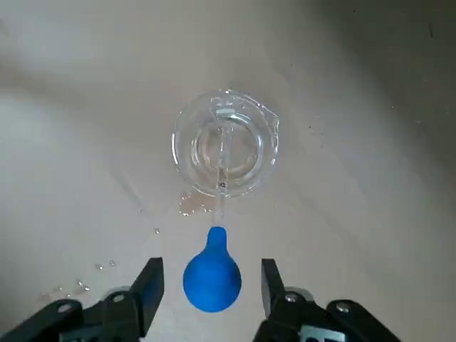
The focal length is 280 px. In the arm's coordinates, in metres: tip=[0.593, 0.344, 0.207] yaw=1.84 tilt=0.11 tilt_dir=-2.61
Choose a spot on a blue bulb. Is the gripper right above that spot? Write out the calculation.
Blue bulb: at (212, 281)
Where the gripper would land: (213, 268)
Offset right in the picture: about 0.000 m
Offset up in the picture: about -0.005 m
Picture right, in the arm's axes = (cos(yaw), sin(yaw)) = (cos(1.84), sin(1.84)) = (-0.266, 0.964)
Picture up, in the arm's axes = (-sin(yaw), cos(yaw)) = (-0.964, -0.266)
Move = offset right * picture right + offset up * picture up = 0.000 * (-0.266, 0.964) + (-0.005) * (-0.964, -0.266) = (0.005, 0.001) m
Goal = tip + move = (0.593, 0.344) + (0.005, 0.001) = (0.598, 0.345) m
Distance to move = sqrt(0.005^2 + 0.001^2) = 0.005 m
Lined up (within 0.02 m)? 0.005 < 0.02, so yes
